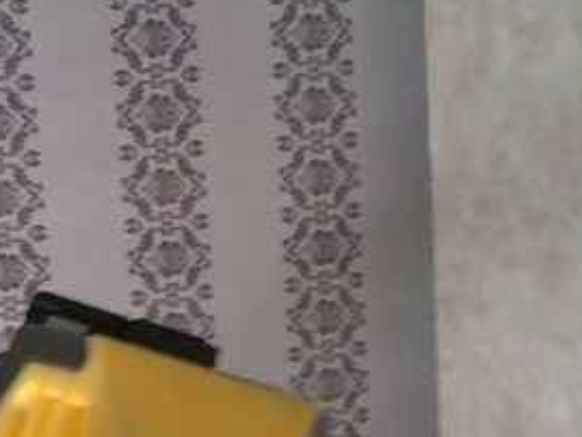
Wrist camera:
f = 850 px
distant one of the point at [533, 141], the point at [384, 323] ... The point at [384, 323].
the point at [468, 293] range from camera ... 0.65 m.
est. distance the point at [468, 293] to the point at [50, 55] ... 0.38 m.
